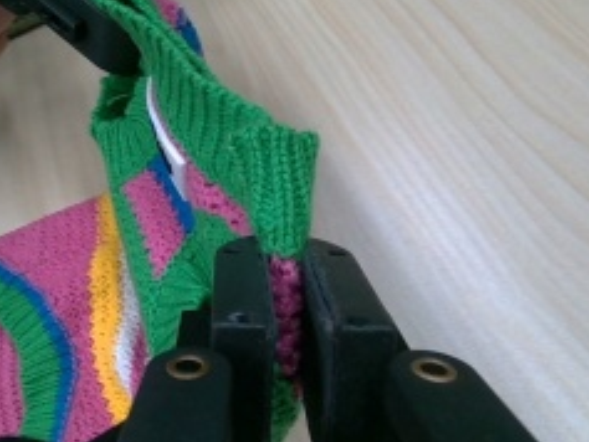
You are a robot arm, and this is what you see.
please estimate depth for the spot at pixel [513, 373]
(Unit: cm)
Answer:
20.1 cm
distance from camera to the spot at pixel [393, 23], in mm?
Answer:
302 mm
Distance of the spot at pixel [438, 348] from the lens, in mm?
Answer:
208 mm
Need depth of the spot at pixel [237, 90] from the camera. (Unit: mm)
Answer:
290 mm
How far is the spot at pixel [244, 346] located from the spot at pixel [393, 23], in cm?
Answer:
26.7 cm
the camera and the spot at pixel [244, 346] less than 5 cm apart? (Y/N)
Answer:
N
